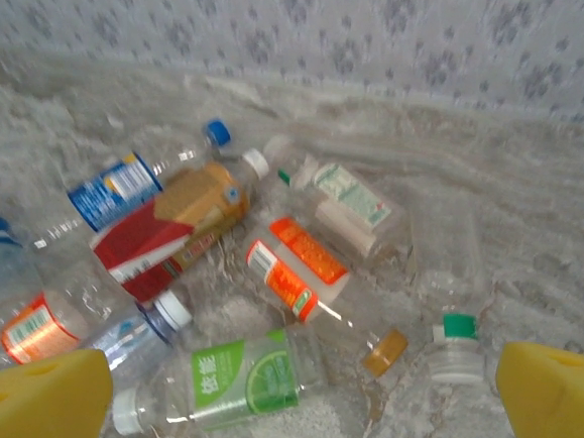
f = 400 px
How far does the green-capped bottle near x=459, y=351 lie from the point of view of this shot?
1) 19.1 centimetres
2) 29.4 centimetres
2
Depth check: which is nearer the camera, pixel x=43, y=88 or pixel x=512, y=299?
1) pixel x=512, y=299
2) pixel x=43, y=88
1
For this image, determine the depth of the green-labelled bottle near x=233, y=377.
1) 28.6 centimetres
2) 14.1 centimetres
1
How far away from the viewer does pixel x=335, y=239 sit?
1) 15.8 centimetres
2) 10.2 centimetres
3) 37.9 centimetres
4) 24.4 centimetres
3
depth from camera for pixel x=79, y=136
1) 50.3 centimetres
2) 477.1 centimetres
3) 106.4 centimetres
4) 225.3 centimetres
1
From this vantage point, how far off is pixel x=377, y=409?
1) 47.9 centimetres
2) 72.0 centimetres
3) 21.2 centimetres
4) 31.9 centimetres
4
